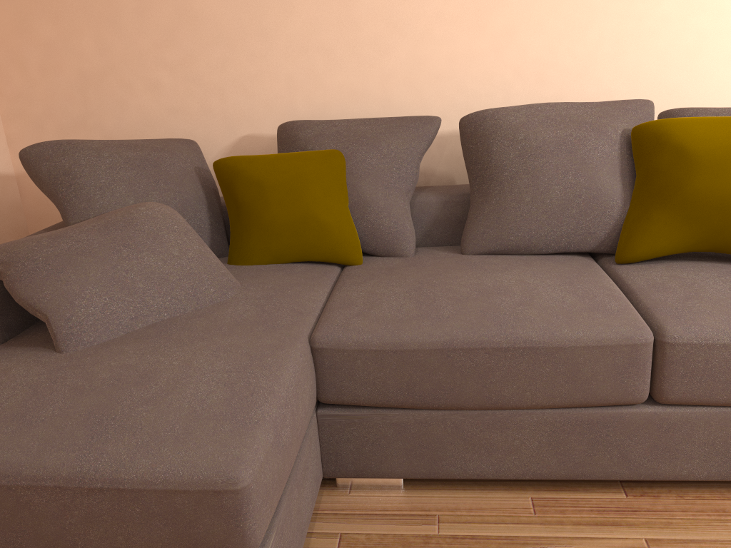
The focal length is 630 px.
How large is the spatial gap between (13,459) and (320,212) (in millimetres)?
1437

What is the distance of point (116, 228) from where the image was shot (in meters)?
2.10

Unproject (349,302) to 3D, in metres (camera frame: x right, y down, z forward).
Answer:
(-0.05, 0.09, 2.12)

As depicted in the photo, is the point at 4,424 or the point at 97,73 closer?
the point at 4,424

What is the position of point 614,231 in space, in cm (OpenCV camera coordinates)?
(93, -16, 238)

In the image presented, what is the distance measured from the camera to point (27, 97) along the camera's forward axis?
3.24 meters

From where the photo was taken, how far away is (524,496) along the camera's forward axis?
1.97 meters

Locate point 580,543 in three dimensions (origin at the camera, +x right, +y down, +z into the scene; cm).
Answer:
(60, 75, 177)

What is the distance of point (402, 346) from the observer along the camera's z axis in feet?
6.08

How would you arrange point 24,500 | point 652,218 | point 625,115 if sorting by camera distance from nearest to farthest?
1. point 24,500
2. point 652,218
3. point 625,115

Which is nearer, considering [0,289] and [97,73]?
[0,289]

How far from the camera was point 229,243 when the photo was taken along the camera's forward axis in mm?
2876

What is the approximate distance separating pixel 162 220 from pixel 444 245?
1197 millimetres

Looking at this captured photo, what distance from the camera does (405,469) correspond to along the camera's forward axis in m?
1.99

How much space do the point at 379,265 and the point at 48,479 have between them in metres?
1.45

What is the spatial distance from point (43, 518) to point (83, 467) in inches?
6.2

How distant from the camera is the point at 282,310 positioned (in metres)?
2.07

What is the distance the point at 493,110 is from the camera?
2.57m

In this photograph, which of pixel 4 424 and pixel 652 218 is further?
pixel 652 218

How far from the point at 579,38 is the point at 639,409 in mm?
1791

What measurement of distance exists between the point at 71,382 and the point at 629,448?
1583 mm

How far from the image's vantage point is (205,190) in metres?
2.74

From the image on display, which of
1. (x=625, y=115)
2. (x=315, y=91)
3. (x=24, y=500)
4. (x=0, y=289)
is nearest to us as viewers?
(x=24, y=500)
